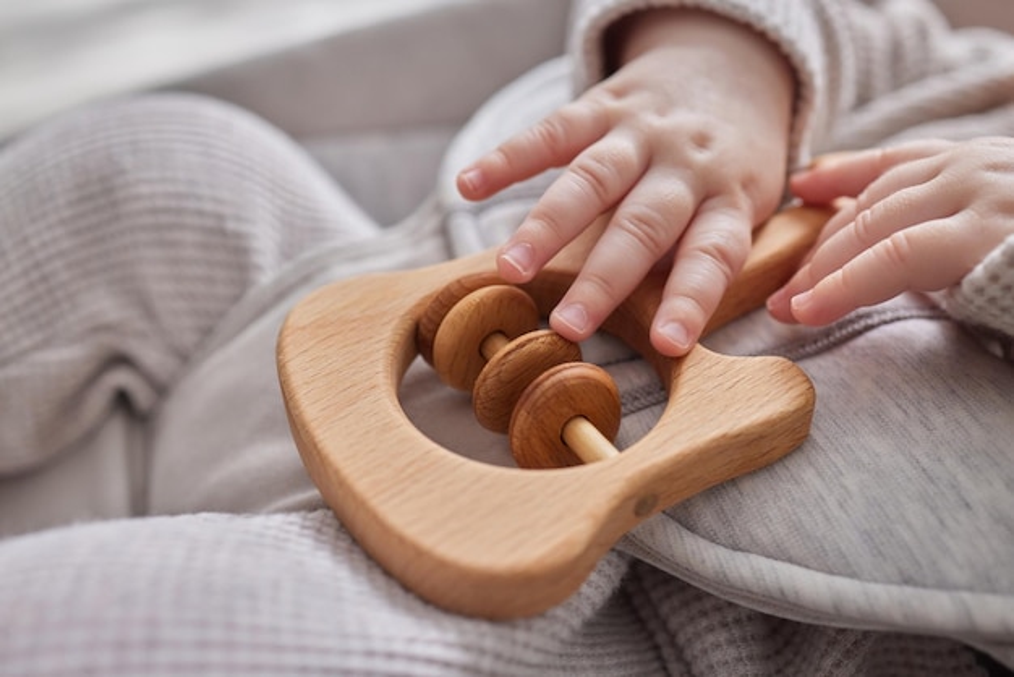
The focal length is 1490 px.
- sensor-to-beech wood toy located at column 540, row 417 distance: 26.6 centimeters.
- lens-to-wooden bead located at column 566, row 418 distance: 26.9 centimeters.
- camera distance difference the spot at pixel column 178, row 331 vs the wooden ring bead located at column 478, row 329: 6.6 centimeters.
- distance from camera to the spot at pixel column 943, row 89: 38.4 centimeters.
